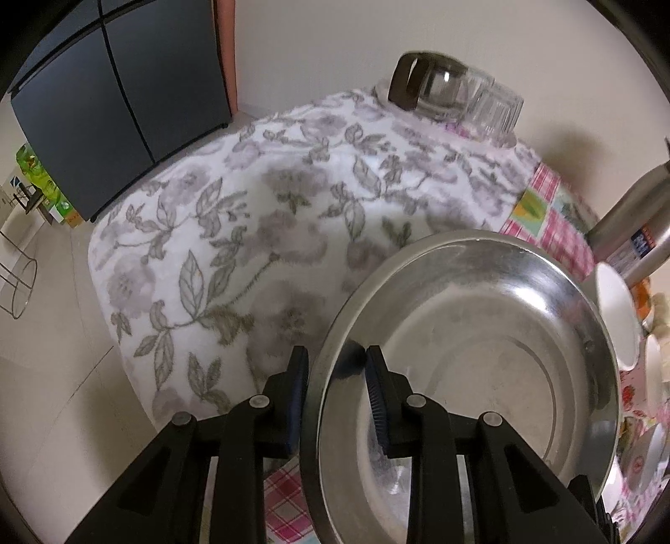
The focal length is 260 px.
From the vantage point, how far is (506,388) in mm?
133

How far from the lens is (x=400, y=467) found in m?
0.11

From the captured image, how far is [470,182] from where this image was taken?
263 mm

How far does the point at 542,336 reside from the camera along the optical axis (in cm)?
14.3

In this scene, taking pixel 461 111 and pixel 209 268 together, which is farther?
pixel 461 111

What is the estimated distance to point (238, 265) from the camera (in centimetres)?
19.8

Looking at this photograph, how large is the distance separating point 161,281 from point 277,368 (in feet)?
0.42

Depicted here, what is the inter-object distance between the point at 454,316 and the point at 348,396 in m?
0.08

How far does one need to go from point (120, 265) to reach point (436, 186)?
0.34m

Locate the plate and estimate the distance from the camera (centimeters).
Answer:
[482,360], 13.8 centimeters

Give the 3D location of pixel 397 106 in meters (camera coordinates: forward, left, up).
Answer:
(0.313, -0.097, 0.278)

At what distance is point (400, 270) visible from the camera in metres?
0.12

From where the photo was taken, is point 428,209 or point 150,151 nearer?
point 428,209

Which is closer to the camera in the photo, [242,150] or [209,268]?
[209,268]

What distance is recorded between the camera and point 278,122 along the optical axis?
29.5 centimetres

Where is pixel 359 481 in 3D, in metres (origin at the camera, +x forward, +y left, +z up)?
(0.104, -0.013, -0.099)

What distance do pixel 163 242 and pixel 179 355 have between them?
0.12m

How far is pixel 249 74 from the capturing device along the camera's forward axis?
0.82 meters

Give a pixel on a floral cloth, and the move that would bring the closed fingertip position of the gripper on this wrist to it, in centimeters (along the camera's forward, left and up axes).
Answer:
(251, 209), offset (9.3, 7.6, 10.7)
